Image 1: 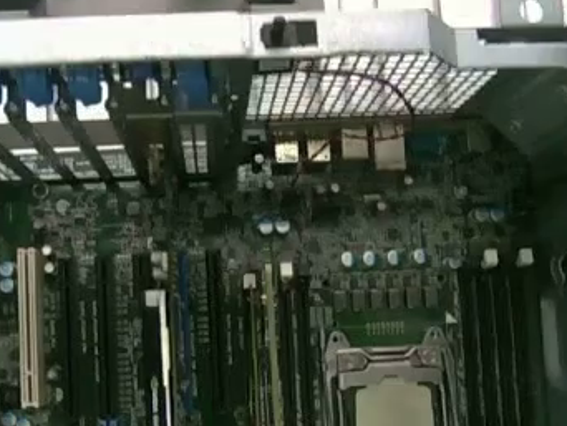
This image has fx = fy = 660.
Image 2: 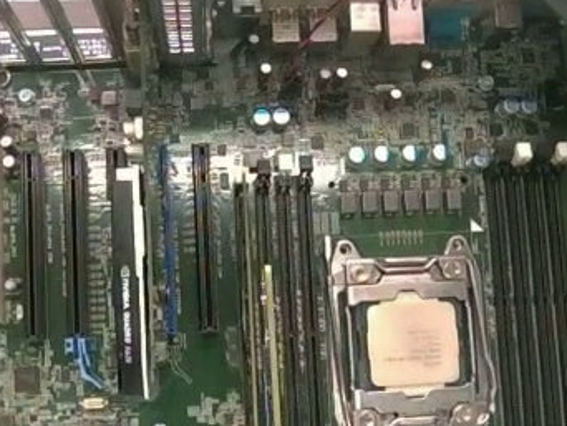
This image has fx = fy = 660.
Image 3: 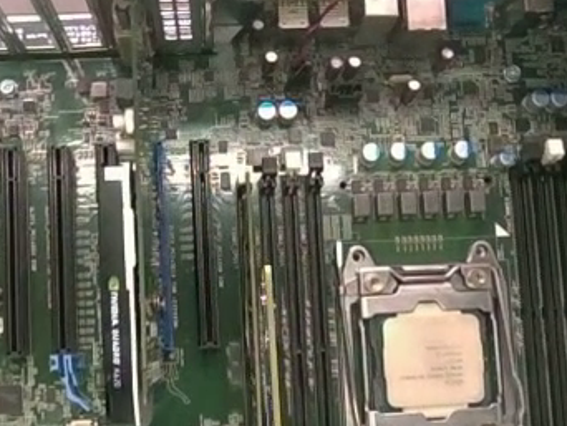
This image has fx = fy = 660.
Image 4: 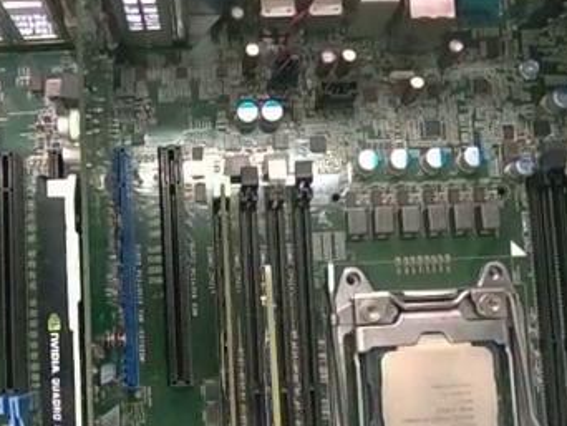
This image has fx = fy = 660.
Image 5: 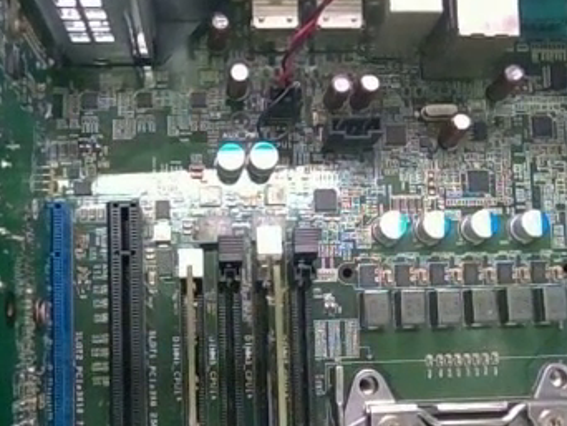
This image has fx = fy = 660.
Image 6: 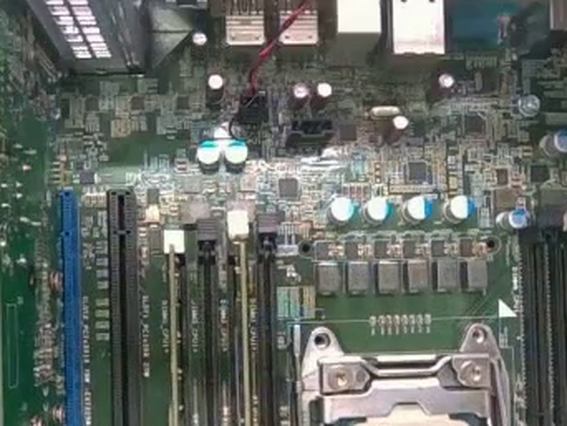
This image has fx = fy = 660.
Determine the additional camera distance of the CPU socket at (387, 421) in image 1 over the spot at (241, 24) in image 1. 120 millimeters
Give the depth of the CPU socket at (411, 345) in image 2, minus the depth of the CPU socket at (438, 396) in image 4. 69 millimeters
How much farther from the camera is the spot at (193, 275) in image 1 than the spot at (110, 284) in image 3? 155 millimeters
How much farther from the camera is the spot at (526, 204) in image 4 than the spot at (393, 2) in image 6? 51 millimeters
